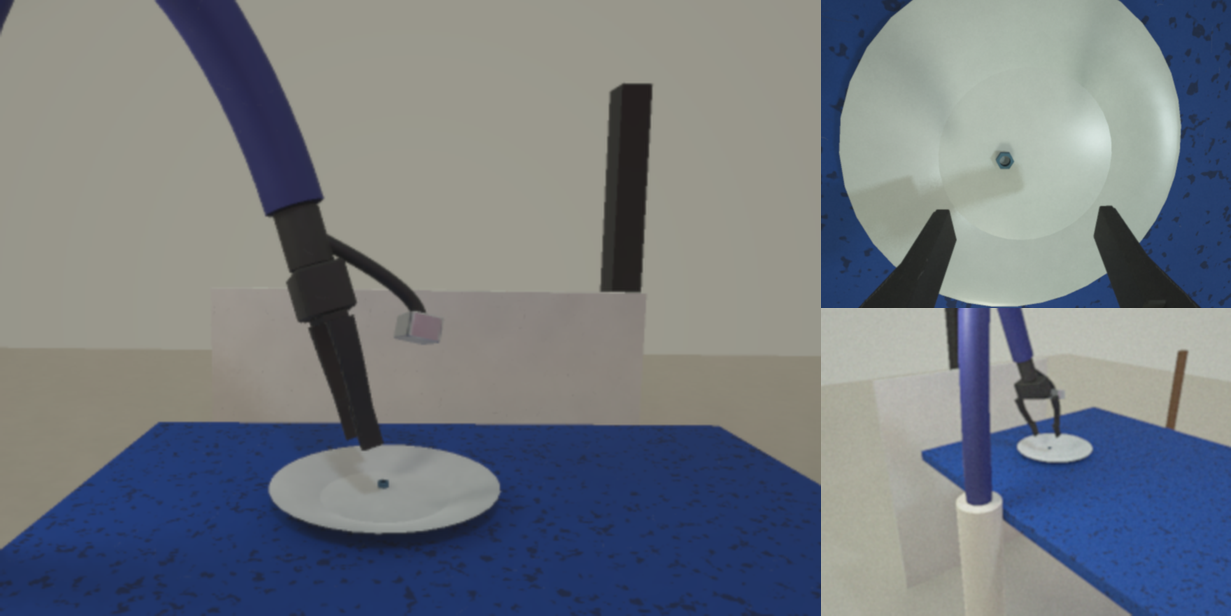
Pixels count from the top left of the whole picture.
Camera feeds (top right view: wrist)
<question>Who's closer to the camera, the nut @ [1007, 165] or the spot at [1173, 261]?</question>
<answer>The nut @ [1007, 165].</answer>
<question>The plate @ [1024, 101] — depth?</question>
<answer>12.6 cm.</answer>
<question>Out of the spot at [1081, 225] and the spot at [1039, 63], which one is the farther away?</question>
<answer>The spot at [1081, 225].</answer>
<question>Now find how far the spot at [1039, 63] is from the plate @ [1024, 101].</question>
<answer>2.3 cm.</answer>
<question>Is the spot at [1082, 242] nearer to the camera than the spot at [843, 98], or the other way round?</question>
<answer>The spot at [843, 98].</answer>
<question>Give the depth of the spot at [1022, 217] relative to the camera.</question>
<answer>14.2 cm.</answer>
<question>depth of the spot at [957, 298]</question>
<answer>13.1 cm.</answer>
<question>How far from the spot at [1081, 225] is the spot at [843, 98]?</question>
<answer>16.3 cm.</answer>
